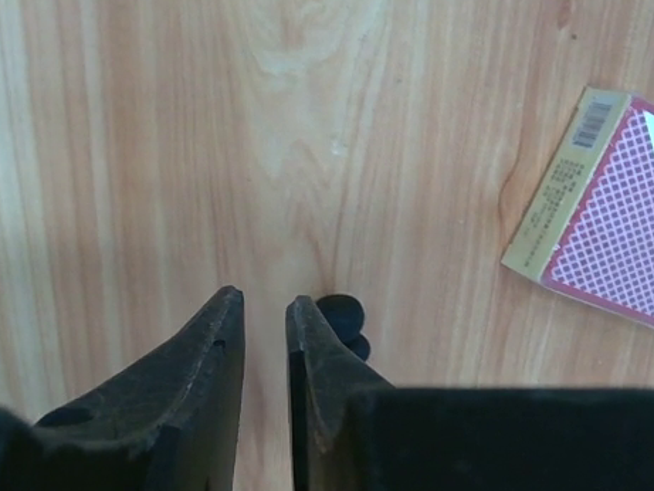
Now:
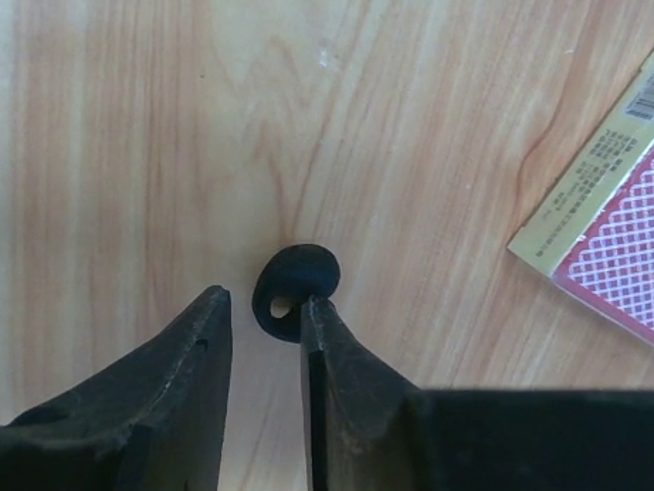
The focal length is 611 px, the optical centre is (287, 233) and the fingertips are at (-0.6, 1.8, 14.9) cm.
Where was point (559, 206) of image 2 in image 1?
[535, 224]
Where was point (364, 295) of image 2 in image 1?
[395, 320]
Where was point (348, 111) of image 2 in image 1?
[360, 183]
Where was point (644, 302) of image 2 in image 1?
[616, 287]
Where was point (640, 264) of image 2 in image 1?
[606, 258]
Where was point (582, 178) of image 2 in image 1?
[548, 199]
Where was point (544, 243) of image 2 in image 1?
[528, 255]
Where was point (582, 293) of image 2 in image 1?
[565, 288]
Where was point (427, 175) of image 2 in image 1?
[428, 219]
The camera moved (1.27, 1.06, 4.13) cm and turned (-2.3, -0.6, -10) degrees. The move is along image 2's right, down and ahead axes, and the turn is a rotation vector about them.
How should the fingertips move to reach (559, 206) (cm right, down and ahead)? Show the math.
In image 1: (535, 224)
Lens distortion: small
Without the rotation = (535, 224) rotated by (2.3, 0.6, 10) degrees = (542, 243)
Disparity in y = 243 − 206 = 37 px
Pixels from centre = 243 − 233 = 10 px
Depth = (focal length × move down − pixels from centre × move ahead) ÷ disparity = (611 × 1.06 − 10 × 4.13) ÷ 37 = (647.66 − 41.3) ÷ 37 = 606.36 ÷ 37 = 16.4 cm
Right of the camera = (x − centre x) × depth ÷ focal length = (559 − 287) × 16.4 ÷ 611 = 7.3 cm
Down from the camera = (y − centre y) × depth ÷ focal length = (206 − 233) × 16.4 ÷ 611 = -0.7 cm
Offset = (right, down, depth) − fingertips = (7.3, -0.7, 16.4) − (-0.6, 1.8, 14.9) = (7.9, -2.5, 1.5) cm
Between the fingers? no
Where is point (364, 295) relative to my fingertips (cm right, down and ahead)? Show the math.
In image 1: (395, 320)
Lens distortion: small
Without the rotation = (395, 320) rotated by (2.3, 0.6, 10) degrees = (386, 313)
Disparity in x = 386 − 364 = 22 px
Pixels from centre = 386 − 287 = 99 px
Depth = (focal length × move right − pixels from centre × move ahead) ÷ disparity = (611 × 1.27 − 99 × 4.13) ÷ 22 = (775.97 − 408.87) ÷ 22 = 367.1 ÷ 22 = 16.7 cm
Right of the camera = (x − centre x) × depth ÷ focal length = (364 − 287) × 16.7 ÷ 611 = 2.1 cm
Down from the camera = (y − centre y) × depth ÷ focal length = (295 − 233) × 16.7 ÷ 611 = 1.7 cm
Offset = (right, down, depth) − fingertips = (2.1, 1.7, 16.7) − (-0.6, 1.8, 14.9) = (2.7, -0.1, 1.8) cm
Between the fingers? maybe
